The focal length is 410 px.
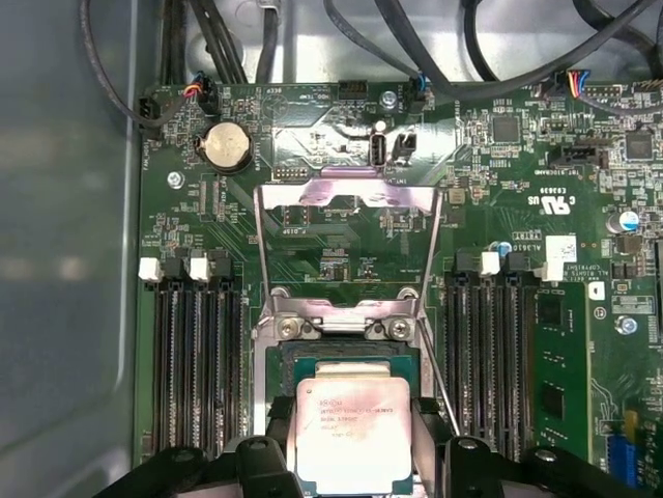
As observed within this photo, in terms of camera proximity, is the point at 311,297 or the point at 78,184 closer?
the point at 78,184

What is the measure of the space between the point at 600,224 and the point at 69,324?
0.213 meters

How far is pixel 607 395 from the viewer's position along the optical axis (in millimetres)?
172

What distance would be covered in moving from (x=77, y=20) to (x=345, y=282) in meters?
0.139

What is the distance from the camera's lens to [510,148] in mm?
180

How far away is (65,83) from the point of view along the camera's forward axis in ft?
0.449

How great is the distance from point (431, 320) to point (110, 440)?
0.458 feet

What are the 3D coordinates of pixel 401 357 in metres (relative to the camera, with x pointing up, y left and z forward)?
(-0.041, -0.028, 0.162)

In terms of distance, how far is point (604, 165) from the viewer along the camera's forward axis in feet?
0.580

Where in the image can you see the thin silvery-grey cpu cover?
(347, 187)

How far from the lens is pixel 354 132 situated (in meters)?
0.182

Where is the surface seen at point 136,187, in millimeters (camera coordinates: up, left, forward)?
(29, 85, 181)

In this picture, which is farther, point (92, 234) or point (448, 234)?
point (448, 234)

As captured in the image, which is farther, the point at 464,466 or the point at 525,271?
the point at 525,271

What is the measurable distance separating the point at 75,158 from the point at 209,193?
5.4cm

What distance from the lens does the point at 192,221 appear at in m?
0.181

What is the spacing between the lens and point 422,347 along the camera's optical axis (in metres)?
0.173

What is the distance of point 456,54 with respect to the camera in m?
0.197
